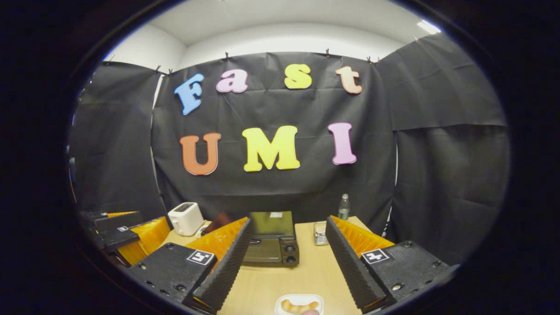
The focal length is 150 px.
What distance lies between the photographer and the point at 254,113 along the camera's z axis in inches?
37.85

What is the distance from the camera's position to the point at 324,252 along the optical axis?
0.515 m

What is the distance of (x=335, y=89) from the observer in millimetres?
980

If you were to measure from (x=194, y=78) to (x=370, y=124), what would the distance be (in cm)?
140.7

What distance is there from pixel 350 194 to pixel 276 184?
1.737 feet

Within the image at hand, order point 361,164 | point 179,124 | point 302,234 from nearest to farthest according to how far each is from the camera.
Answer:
point 302,234 → point 179,124 → point 361,164

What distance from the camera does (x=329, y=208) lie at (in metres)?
0.947

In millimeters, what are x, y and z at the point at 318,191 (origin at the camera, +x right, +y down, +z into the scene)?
(257, 254, 950)

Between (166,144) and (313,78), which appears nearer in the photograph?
(166,144)

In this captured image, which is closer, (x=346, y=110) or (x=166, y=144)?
(x=166, y=144)

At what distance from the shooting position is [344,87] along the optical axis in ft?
3.270

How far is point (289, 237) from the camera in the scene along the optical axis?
422 mm

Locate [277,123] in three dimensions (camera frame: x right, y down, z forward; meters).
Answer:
(-0.018, -0.255, 0.976)

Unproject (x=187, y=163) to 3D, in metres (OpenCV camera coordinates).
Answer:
(-0.609, 0.042, 0.844)

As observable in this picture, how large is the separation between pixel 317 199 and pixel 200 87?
1.239m

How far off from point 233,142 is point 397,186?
4.253 ft

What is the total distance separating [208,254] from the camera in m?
0.065

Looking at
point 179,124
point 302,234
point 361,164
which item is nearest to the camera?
point 302,234

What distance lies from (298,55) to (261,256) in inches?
60.28

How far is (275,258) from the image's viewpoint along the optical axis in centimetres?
42.4

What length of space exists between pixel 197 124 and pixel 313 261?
1.100 m

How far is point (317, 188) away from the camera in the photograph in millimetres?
947

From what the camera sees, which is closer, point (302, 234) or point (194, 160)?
point (302, 234)
